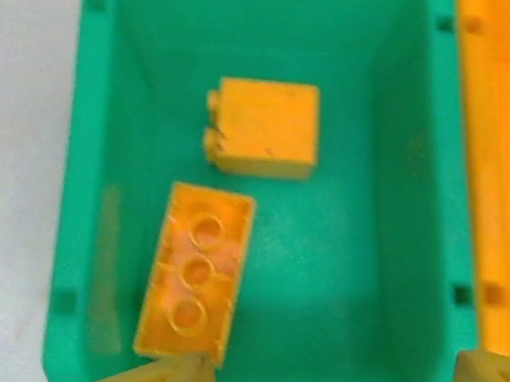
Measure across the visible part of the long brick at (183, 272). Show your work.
Actual size ≈ 3.2 cm
Edge pixels: (153, 266), (238, 284)
Size in pixels = √((238 − 153)² + (284 − 266)²) = 87 px
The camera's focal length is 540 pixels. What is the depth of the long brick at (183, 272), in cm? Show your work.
Distance from the camera = focal length × actual size ÷ size in pixels = 540 × 3.2 ÷ 87 = 19.9 cm
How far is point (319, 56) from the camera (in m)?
0.247
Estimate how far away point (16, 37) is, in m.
0.232
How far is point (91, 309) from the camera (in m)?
0.149
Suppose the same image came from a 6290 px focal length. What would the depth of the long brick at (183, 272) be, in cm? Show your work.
Distance from the camera = focal length × actual size ÷ size in pixels = 6290 × 3.2 ÷ 87 = 231.4 cm
